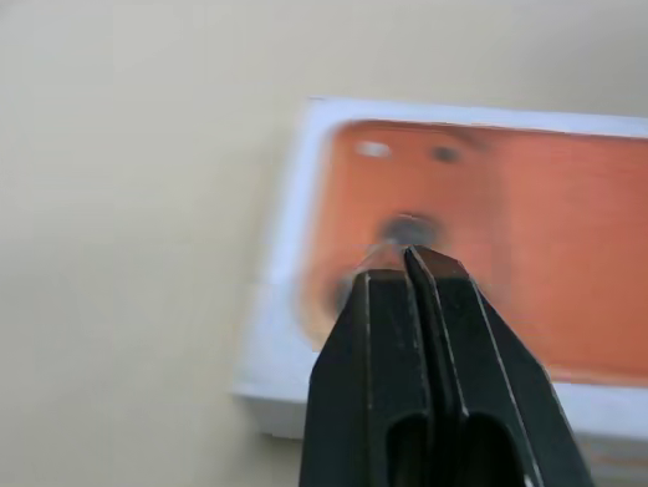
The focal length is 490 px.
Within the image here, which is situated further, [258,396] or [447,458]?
[258,396]

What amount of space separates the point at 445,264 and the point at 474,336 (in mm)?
15

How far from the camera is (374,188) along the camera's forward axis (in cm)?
12.3

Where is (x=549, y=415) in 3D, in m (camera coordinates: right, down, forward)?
(0.027, 0.020, 0.057)

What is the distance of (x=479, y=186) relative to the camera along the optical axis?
12.2cm

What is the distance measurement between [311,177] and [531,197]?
0.183ft

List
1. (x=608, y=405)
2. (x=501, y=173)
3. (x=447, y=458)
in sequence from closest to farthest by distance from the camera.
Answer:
(x=447, y=458)
(x=608, y=405)
(x=501, y=173)

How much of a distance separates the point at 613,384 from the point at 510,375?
0.05 metres

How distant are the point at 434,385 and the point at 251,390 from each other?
4.7cm

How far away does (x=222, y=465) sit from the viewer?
105 millimetres

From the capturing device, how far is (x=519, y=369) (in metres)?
0.06

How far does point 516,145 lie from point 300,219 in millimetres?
63

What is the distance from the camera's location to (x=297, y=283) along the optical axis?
111 millimetres

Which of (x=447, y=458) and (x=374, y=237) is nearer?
(x=447, y=458)

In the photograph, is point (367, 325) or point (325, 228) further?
point (325, 228)

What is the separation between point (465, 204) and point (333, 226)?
0.107ft

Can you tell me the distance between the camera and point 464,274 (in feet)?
0.24

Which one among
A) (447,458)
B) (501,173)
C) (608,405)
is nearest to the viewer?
(447,458)

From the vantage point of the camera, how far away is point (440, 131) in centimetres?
13.2

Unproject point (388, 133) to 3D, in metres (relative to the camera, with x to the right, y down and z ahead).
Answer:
(0.018, -0.030, 0.132)

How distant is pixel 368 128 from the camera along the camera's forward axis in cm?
13.4

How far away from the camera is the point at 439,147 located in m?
0.13

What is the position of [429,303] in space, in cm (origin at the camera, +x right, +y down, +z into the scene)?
(1.5, 0.8, 6.9)
